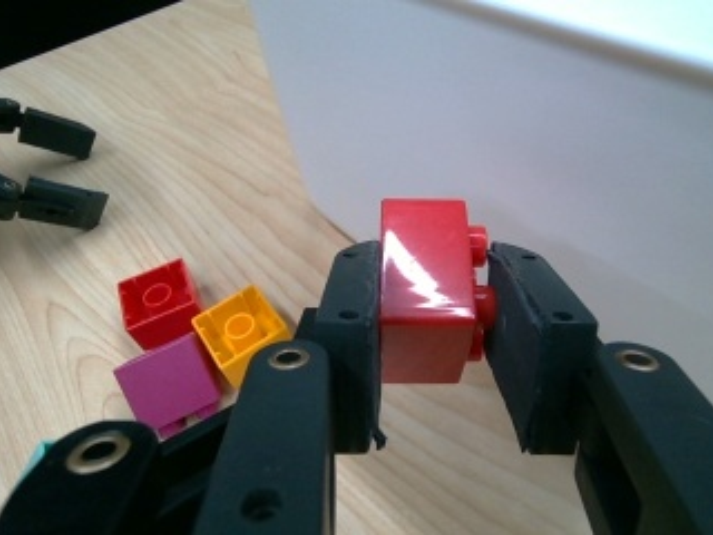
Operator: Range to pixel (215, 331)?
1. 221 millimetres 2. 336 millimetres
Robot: 1.
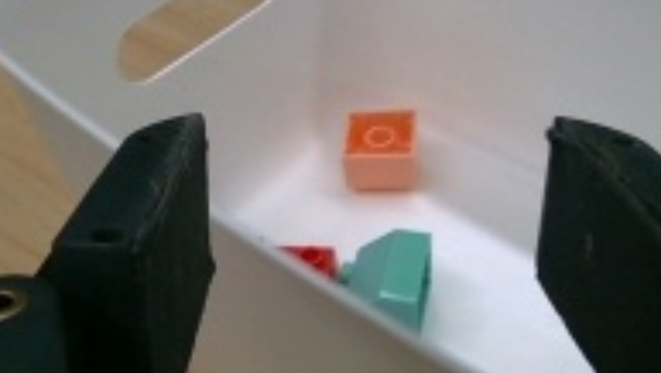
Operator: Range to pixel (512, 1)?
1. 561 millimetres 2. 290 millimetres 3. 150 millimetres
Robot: 2.
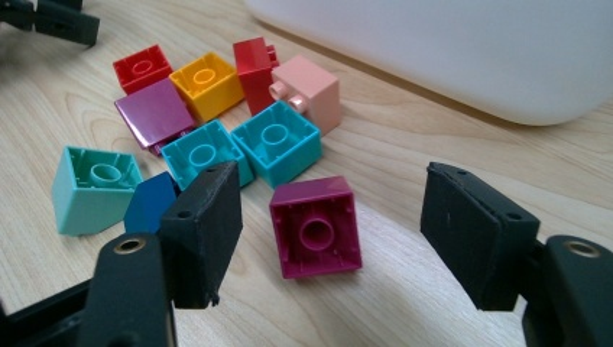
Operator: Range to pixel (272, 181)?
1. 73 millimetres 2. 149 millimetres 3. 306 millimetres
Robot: 2.
